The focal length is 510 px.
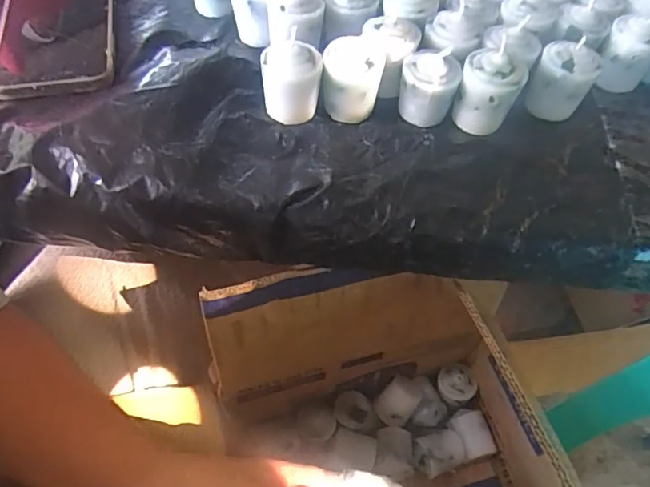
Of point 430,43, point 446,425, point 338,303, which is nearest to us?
point 430,43

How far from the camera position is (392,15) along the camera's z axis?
0.332 meters

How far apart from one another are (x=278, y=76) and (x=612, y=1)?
0.250m

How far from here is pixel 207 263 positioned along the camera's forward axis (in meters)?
0.425

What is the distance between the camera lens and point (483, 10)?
0.351 meters

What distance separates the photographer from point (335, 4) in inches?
13.60

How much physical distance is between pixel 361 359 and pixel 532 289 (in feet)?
2.095

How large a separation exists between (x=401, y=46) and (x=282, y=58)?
0.076m

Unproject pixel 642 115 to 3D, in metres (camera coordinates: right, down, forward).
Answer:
(0.222, -0.089, 0.357)

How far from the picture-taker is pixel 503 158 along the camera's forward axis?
1.075 ft

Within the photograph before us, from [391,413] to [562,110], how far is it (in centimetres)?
31.3

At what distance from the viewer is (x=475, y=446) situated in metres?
0.494

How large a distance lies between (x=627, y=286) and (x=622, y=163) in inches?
3.08

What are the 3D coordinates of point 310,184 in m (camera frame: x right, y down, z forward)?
(-0.009, -0.035, 0.305)

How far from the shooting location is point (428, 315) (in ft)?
1.374

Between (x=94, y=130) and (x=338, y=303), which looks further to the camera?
(x=338, y=303)

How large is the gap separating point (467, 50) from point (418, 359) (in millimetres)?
281

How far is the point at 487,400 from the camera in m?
0.495

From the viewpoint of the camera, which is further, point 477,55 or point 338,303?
point 338,303

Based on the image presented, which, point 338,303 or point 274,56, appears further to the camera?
point 338,303

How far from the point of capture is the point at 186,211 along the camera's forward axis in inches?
11.95

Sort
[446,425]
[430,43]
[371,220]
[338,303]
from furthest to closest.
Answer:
1. [446,425]
2. [338,303]
3. [430,43]
4. [371,220]

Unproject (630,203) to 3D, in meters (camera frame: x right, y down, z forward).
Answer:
(0.186, -0.025, 0.312)
